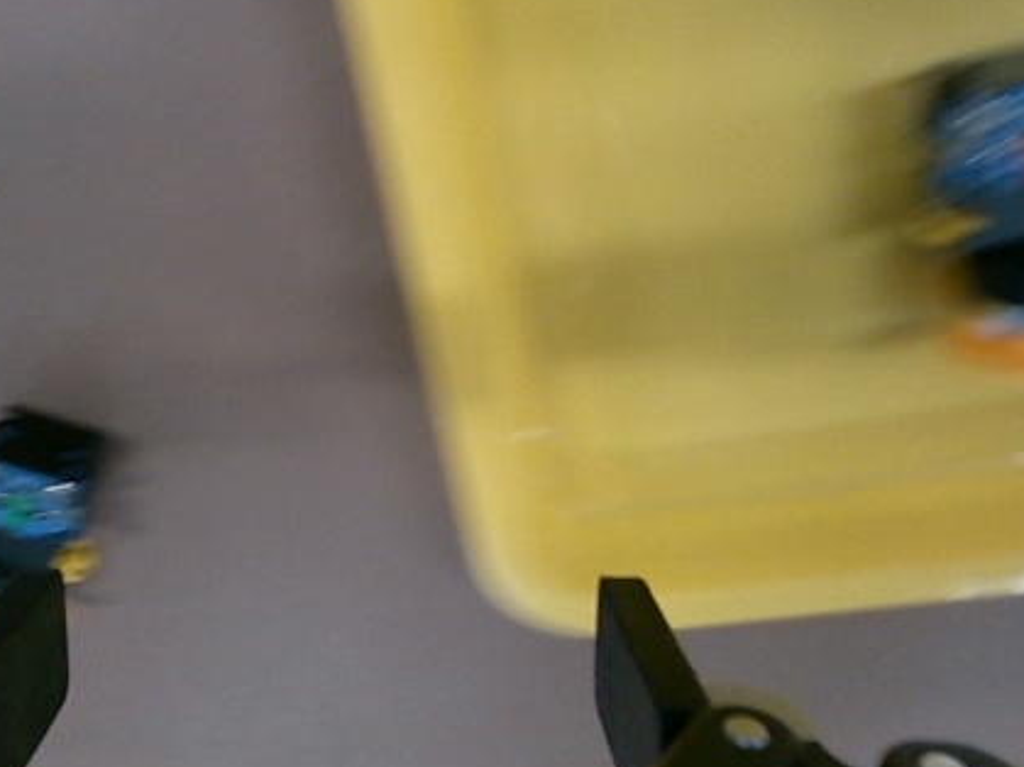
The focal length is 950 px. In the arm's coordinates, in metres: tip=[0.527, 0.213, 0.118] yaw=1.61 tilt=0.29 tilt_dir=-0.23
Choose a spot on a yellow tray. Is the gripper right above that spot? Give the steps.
Yellow tray: at (643, 37)
Spot straight below the gripper: (396, 303)
Gap right in the image: about 0.063 m
Gap up in the image: about 0.078 m
Image right, in the arm's axes = (cos(yaw), sin(yaw)) = (cos(1.61), sin(1.61)) = (-0.039, 0.999)
Image up, in the arm's axes = (-sin(yaw), cos(yaw)) = (-0.999, -0.039)
Move = gap right * image right + gap up * image up = 0.063 * (-0.039, 0.999) + 0.078 * (-0.999, -0.039) = (-0.080, 0.060) m
Goal = tip + move = (0.527, 0.213) + (-0.080, 0.060) = (0.447, 0.273) m
Distance to move = sqrt((-0.080)^2 + 0.060^2) = 0.100 m
Lined up (within 0.02 m)? 0.100 >= 0.02, so no
